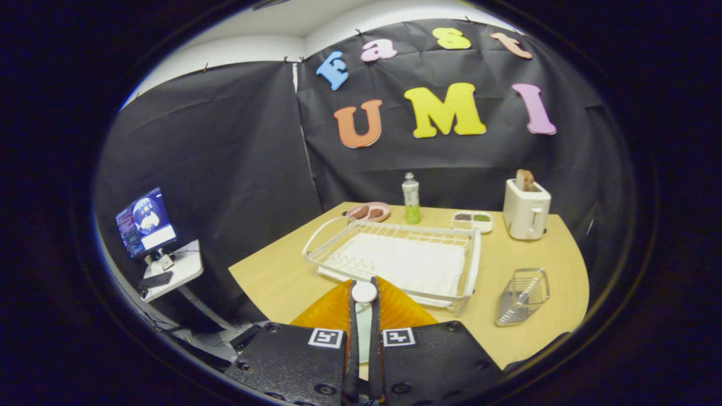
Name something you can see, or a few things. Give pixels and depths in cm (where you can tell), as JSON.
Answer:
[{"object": "small white round knob", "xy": [364, 292]}, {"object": "held plate", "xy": [365, 335]}, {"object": "wooden tabletop", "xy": [271, 282], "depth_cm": 45.1}]

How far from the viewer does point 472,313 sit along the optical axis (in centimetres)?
23.5

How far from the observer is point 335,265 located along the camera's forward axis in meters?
0.486

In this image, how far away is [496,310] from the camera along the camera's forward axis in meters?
0.213

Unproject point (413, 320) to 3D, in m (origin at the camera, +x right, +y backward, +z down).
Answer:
(0.026, -0.080, 0.074)

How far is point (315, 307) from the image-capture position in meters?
0.095

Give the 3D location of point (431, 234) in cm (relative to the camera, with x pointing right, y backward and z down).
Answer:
(20.4, -53.5, 10.0)

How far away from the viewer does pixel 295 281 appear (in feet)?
1.467

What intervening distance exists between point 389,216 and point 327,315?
2.217ft

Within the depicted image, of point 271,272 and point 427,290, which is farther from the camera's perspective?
point 271,272

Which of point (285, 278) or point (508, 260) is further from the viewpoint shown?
point (285, 278)

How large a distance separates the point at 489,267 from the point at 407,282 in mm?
205

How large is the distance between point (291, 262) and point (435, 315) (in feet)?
1.565

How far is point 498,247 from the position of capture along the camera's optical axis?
381 mm

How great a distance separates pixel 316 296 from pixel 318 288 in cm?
3.2

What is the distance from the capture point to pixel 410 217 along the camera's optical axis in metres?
0.654

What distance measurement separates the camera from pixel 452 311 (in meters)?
0.259

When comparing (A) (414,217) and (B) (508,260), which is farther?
(A) (414,217)
